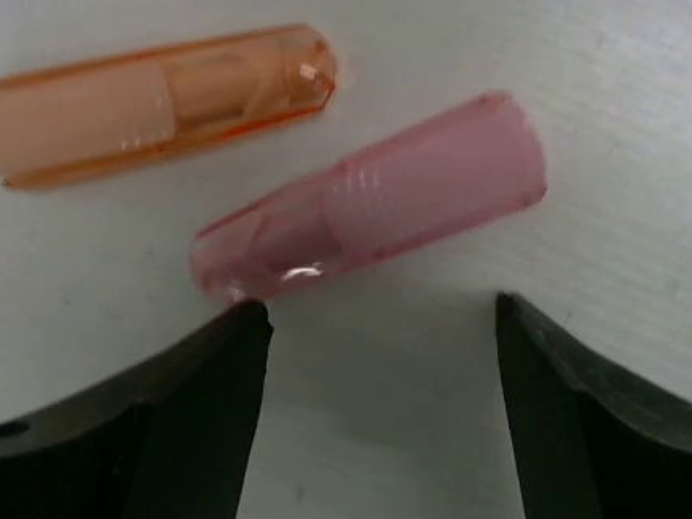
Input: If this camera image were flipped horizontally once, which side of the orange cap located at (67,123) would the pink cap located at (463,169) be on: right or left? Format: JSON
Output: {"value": "left"}
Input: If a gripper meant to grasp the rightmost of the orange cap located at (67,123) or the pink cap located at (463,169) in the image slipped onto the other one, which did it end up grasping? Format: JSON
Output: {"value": "the orange cap"}
